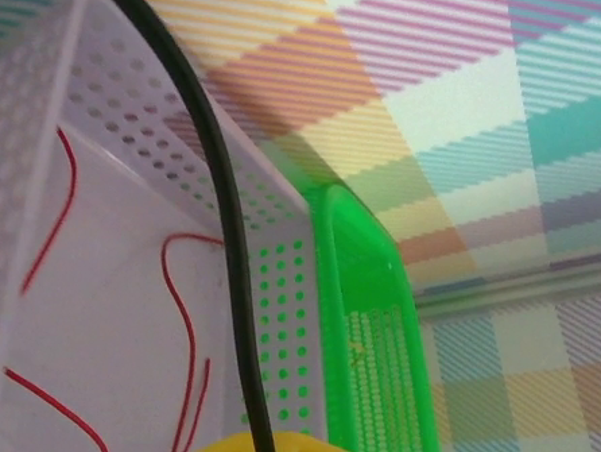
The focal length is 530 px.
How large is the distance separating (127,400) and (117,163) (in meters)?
0.151

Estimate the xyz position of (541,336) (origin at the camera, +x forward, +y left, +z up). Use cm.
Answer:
(76.8, -34.3, -15.9)

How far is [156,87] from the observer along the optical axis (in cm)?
29.8

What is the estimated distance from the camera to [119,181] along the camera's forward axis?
34.4 cm

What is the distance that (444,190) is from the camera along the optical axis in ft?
1.690

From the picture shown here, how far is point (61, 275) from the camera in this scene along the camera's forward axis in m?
0.277

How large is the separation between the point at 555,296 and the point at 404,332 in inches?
11.58

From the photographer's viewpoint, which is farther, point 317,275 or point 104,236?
point 317,275

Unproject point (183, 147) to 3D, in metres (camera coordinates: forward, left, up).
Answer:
(0.345, 0.076, 0.051)

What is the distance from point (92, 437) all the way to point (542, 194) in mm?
471

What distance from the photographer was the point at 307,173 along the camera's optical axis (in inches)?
18.19

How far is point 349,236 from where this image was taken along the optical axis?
53.1 centimetres

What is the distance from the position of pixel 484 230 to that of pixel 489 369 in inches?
10.76

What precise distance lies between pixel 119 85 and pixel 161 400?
191mm

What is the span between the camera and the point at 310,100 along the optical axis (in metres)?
0.372

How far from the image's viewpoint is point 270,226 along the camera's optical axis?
1.418ft

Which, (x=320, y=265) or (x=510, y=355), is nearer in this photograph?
(x=320, y=265)

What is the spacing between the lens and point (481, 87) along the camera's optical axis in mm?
378

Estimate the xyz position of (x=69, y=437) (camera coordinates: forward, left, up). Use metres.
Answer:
(0.253, 0.117, -0.107)

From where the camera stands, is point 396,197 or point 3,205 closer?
point 3,205

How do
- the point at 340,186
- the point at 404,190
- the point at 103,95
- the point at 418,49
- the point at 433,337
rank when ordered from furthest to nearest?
the point at 433,337 > the point at 404,190 > the point at 340,186 > the point at 418,49 > the point at 103,95

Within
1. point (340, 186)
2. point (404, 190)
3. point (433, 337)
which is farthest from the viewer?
point (433, 337)

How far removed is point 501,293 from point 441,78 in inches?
19.70
